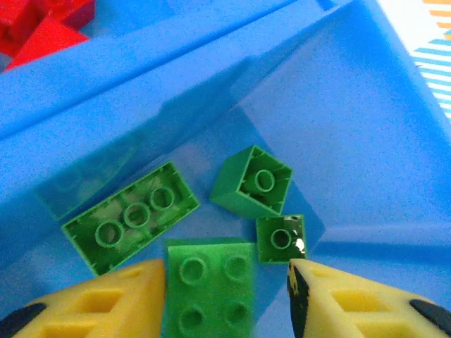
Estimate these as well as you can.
(1) At what distance from the camera does the green four-stud brick located at [209, 292] appear? Use centimetres. Round it.
Solution: Maybe 9 centimetres.
